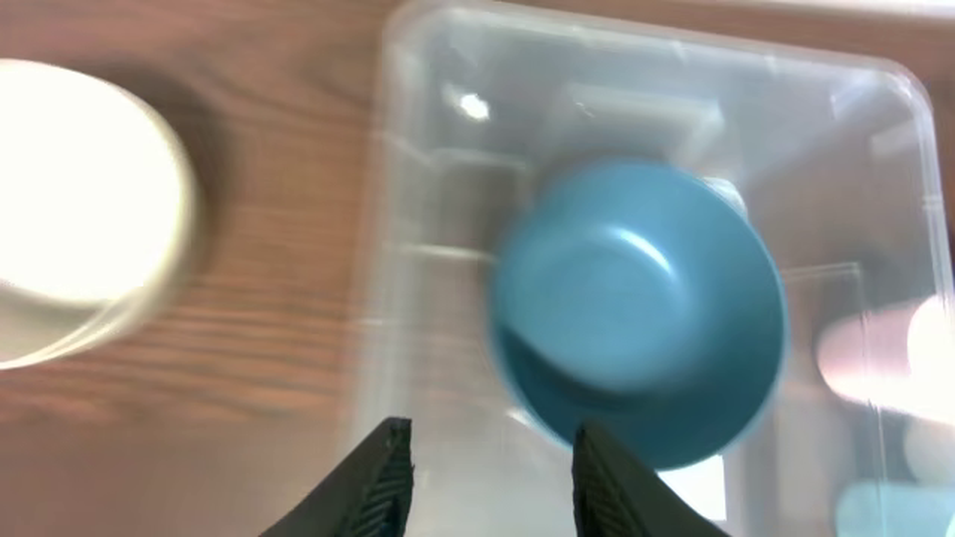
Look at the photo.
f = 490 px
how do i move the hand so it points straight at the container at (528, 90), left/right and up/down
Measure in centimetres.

2.6 to the right, 4.3 up

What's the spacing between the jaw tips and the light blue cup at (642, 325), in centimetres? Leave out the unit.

23.8

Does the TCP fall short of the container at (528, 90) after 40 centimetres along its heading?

no

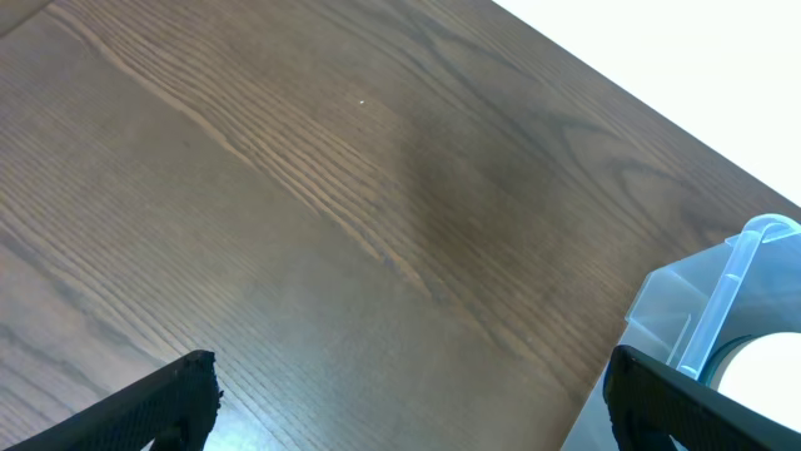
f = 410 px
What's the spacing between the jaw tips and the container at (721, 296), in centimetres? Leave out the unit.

30.0

